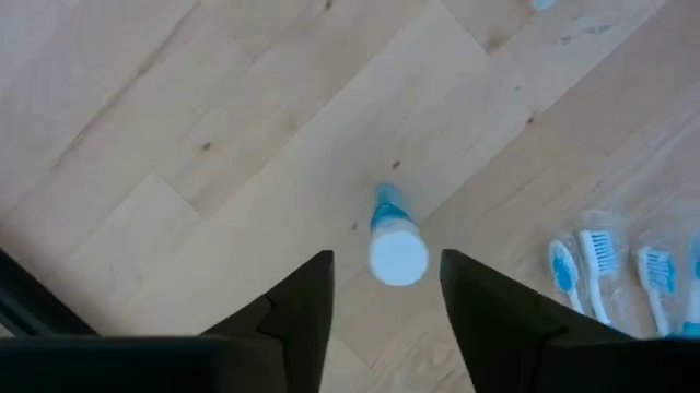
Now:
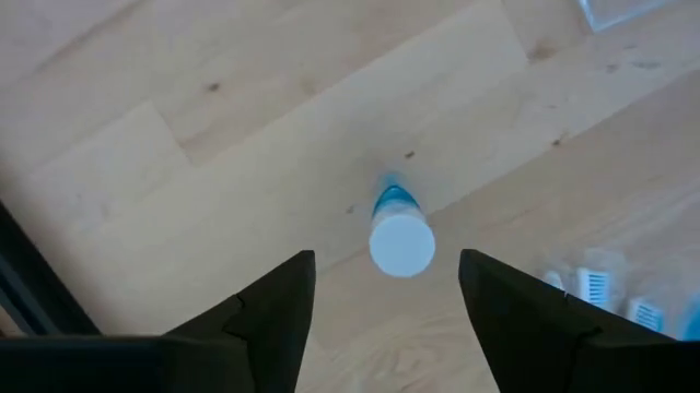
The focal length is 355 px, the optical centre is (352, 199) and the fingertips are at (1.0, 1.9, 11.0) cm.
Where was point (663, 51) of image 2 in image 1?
[610, 12]
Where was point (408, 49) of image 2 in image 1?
[372, 68]
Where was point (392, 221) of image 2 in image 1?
[386, 239]
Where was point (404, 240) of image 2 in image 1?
[399, 254]
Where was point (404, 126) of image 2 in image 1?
[385, 139]
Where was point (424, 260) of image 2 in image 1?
[420, 269]
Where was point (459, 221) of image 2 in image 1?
[457, 213]
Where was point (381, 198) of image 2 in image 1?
[374, 215]
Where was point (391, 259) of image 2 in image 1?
[391, 273]
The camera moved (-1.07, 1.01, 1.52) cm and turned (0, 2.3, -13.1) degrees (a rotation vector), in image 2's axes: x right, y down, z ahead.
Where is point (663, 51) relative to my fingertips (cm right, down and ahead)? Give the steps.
Match in image 1: (610, 12)
Lens distortion: small
With the camera's turn undone = (610, 12) rotated by (0, -2.3, 13.1) degrees = (623, 77)
Disparity in x = 623 - 663 = -40 px
Pixels from centre = 623 - 352 = 271 px
Depth = (focal length × move right - pixels from centre × move ahead) / disparity = (355 × (-1.07) - 271 × 1.52) / (-40) = (-379.85 - 411.92) / (-40) = -791.77 / (-40) = 19.8 cm
Right of the camera ≈ 17.6 cm
Down from the camera ≈ -8.4 cm
Offset = (right, down, depth) - fingertips = (17.6, -8.4, 19.8) - (1.0, 1.9, 11.0) = (16.6, -10.3, 8.8) cm
Would closing now pinch that exact spot? no
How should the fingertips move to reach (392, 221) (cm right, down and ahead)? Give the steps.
Match in image 1: (386, 239)
Lens distortion: small
With the camera's turn undone = (386, 239) rotated by (0, -2.3, 13.1) degrees = (362, 244)
Disparity in x = 362 - 392 = -30 px
Pixels from centre = 362 - 352 = 10 px
Depth = (focal length × move right - pixels from centre × move ahead) / disparity = (355 × (-1.07) - 10 × 1.52) / (-30) = (-379.85 - 15.2) / (-30) = -395.05 / (-30) = 13.2 cm
Right of the camera = (x - centre x) × depth / focal length = (392 - 352) × 13.2 / 355 = 1.5 cm
Down from the camera = (y - centre y) × depth / focal length = (221 - 199) × 13.2 / 355 = 0.8 cm
Offset = (right, down, depth) - fingertips = (1.5, 0.8, 13.2) - (1.0, 1.9, 11.0) = (0.5, -1.1, 2.2) cm
Would closing now pinch that exact spot? no
